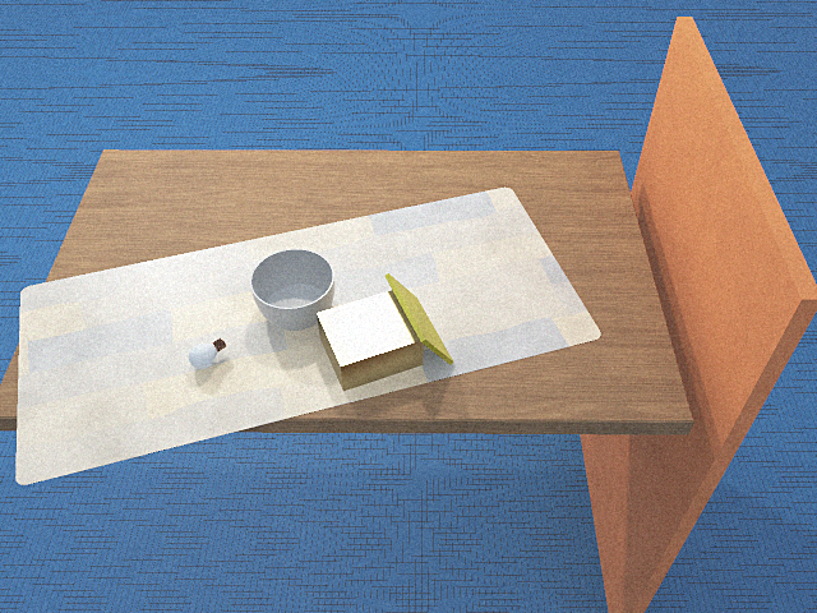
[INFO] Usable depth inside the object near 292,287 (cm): 5 cm
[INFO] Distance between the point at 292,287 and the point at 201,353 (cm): 16 cm
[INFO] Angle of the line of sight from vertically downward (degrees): 42 deg
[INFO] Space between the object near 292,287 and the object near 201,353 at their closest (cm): 6 cm
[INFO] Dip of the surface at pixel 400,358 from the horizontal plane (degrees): 90 deg
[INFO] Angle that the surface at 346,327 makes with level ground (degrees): 0 deg
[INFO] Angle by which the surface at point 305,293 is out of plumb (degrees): 90 deg
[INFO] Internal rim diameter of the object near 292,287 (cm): 10 cm
